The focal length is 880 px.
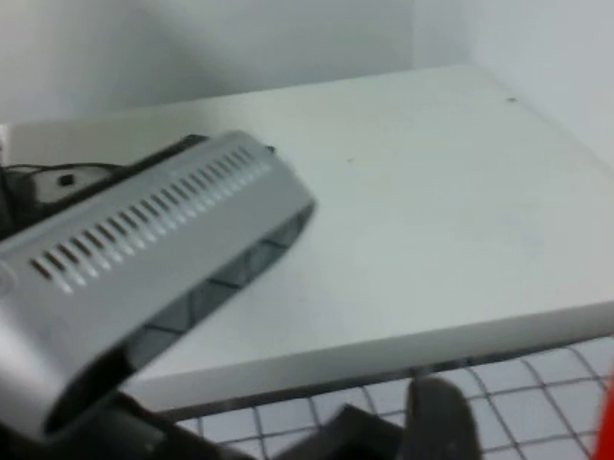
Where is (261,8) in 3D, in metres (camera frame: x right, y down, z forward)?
(-0.069, -0.337, 1.327)

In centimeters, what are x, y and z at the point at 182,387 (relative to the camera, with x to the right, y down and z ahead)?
(-10.1, 12.7, 71.8)

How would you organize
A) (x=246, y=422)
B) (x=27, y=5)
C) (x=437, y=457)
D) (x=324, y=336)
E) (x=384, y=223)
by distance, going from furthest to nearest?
(x=27, y=5) → (x=384, y=223) → (x=324, y=336) → (x=246, y=422) → (x=437, y=457)

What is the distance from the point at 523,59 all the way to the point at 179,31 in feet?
1.73

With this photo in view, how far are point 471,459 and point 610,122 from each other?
87.6 cm

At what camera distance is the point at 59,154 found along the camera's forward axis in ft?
3.59

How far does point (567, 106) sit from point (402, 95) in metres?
0.25

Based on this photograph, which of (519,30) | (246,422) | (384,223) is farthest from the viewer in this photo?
(519,30)

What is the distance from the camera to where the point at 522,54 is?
1.06 meters

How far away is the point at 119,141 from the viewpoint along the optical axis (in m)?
1.12

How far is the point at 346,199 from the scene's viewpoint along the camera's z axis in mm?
934

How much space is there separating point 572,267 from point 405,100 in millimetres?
425

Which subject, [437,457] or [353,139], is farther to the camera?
[353,139]

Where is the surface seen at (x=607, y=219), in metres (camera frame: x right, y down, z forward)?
(0.287, -0.011, 0.864)

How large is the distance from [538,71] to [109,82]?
0.65 meters

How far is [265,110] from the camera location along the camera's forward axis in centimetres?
116.9

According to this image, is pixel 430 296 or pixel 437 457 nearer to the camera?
pixel 437 457

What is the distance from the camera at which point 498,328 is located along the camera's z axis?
74.9 centimetres

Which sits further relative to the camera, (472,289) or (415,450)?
(472,289)

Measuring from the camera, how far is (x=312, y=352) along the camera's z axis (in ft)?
2.38

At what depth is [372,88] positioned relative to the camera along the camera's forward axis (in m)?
1.20

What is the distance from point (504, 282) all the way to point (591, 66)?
0.924 feet

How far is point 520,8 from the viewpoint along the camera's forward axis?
1041 mm
